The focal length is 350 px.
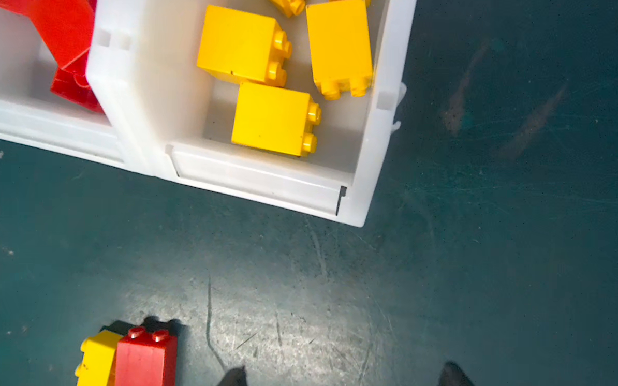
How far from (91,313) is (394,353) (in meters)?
0.202

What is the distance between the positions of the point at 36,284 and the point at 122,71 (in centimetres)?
17.8

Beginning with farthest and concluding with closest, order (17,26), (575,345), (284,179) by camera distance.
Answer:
(17,26) > (575,345) > (284,179)

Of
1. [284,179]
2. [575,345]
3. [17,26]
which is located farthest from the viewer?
[17,26]

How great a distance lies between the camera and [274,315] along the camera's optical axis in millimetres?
229

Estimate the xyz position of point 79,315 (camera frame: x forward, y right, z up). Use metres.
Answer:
(0.247, -0.153, -0.077)

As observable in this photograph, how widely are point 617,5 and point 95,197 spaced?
34.3 centimetres

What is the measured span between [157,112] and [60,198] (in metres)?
0.121

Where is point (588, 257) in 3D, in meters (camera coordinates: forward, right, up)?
(0.199, 0.170, -0.036)

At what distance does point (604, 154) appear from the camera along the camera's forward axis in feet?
0.642

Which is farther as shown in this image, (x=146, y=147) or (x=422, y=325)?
(x=422, y=325)

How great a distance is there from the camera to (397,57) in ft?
0.453

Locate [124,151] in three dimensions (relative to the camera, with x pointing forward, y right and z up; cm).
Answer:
(19.1, -9.6, 2.1)

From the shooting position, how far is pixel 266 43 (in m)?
0.189

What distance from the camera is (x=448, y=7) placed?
20.5 centimetres

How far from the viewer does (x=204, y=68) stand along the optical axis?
0.194 m

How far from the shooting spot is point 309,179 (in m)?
0.178

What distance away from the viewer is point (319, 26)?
0.185 meters

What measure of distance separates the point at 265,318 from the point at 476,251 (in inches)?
5.50

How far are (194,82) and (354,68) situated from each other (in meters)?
0.092

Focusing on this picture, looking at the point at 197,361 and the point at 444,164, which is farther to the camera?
the point at 197,361

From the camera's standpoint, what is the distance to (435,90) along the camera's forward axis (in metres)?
0.208

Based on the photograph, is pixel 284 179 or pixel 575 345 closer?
pixel 284 179
